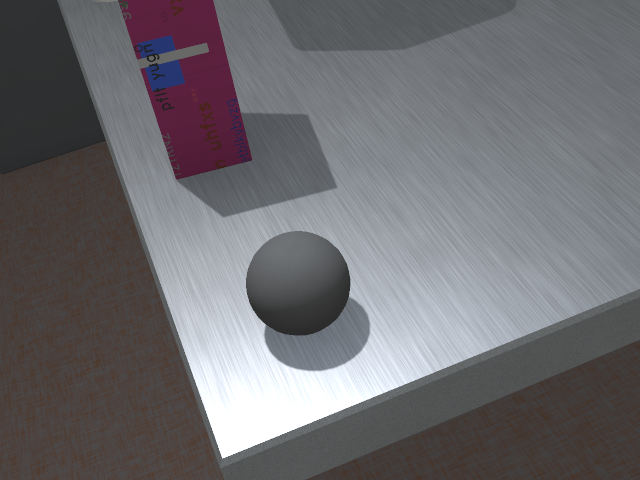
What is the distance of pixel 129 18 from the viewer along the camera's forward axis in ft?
1.213

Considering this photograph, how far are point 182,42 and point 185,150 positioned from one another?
56mm

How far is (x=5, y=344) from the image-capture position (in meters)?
1.563

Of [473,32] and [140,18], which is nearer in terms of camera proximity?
[140,18]

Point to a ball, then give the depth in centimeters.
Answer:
[298, 283], 31.1 centimeters

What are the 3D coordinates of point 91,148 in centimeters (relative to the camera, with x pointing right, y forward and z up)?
(-53.0, 200.9, 21.2)

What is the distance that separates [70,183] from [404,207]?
164.2 cm

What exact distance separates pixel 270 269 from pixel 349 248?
0.065 m

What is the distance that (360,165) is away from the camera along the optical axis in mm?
414

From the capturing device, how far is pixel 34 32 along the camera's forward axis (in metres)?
1.814

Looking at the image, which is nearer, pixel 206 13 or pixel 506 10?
pixel 206 13

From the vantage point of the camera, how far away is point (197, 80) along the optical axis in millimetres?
395

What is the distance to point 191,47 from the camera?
1.261ft

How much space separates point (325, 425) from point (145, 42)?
7.29 inches

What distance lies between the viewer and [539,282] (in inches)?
13.38

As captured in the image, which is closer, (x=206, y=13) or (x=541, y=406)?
(x=206, y=13)

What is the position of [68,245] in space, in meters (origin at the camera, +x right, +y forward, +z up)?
(-0.509, 1.751, -0.011)

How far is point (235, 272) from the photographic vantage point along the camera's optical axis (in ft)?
1.215
